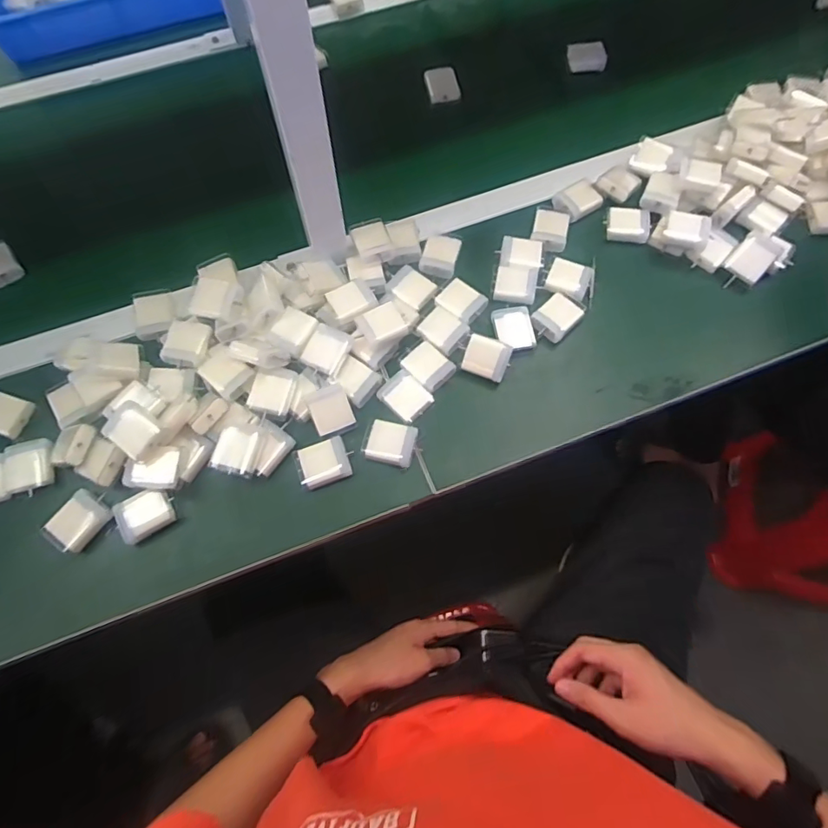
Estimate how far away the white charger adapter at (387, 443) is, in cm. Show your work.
Opposite edges: (367, 437), (415, 450)
True span ≈ 5.2 cm
Span in pixels = sqrt((415 - 367)^2 + (450 - 437)^2) = 50 px
Focal length ≈ 520 px
Distance = focal length * true span / span in pixels = 520 * 5.2 / 50 = 54.1 cm
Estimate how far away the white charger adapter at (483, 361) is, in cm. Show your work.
Opposite edges: (465, 349), (508, 366)
True span ≈ 5.0 cm
Span in pixels = sqrt((508 - 465)^2 + (366 - 349)^2) = 46 px
Distance = focal length * true span / span in pixels = 520 * 5.0 / 46 = 56.5 cm
